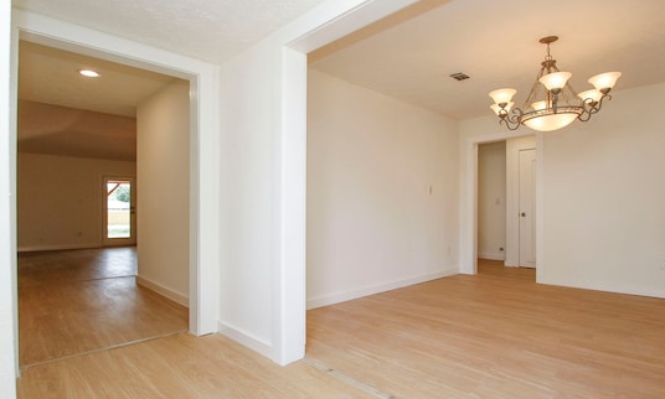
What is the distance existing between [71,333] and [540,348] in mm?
3850

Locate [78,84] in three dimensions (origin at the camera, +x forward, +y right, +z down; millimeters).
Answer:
(4208, -2888, -1316)

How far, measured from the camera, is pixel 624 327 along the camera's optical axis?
297 centimetres

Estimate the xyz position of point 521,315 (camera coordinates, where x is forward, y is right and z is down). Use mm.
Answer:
(3424, 1941, 1185)

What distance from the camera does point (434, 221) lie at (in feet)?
17.6

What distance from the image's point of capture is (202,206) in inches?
122

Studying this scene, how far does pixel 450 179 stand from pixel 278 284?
4130 mm

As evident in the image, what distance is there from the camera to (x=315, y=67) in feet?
12.3

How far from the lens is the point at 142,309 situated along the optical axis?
3864 millimetres

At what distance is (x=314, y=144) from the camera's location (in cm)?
385

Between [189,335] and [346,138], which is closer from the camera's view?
[189,335]

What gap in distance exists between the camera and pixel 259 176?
8.88ft

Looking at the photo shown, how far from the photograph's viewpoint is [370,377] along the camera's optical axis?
2.20 meters

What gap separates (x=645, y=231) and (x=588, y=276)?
893mm

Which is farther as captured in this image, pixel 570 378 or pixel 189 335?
pixel 189 335

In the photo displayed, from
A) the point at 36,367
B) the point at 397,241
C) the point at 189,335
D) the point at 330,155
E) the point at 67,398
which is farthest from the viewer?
the point at 397,241

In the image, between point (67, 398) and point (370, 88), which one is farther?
point (370, 88)

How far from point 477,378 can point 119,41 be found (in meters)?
3.44

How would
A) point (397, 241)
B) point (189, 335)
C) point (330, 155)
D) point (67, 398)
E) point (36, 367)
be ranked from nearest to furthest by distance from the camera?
point (67, 398) → point (36, 367) → point (189, 335) → point (330, 155) → point (397, 241)

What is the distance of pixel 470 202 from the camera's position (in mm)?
5761

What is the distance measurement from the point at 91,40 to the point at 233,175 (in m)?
1.34

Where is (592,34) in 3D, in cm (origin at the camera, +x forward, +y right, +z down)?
(281, 221, -141)

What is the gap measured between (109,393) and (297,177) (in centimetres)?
170
